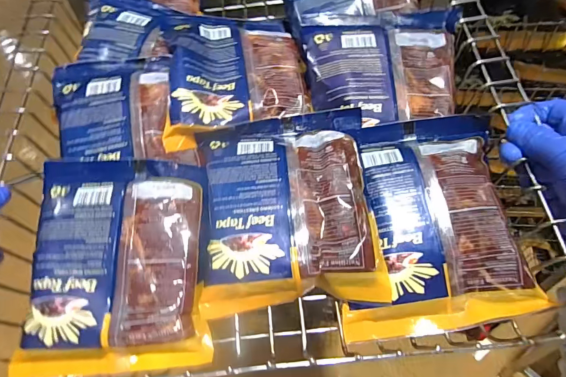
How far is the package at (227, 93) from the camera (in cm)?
33.6
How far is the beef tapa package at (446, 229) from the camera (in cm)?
26.8
